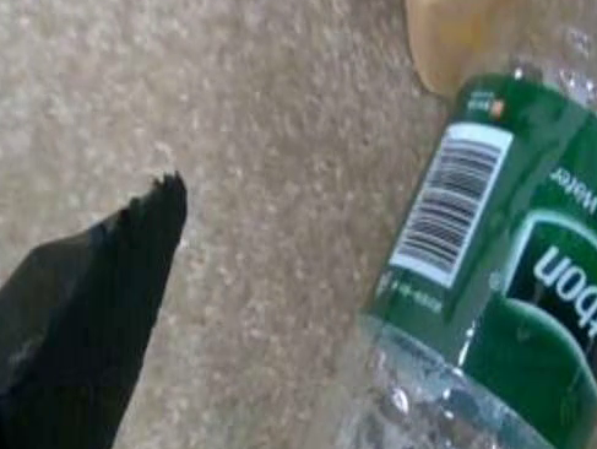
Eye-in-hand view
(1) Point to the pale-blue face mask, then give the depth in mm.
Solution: not in view
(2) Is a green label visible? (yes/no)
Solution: yes
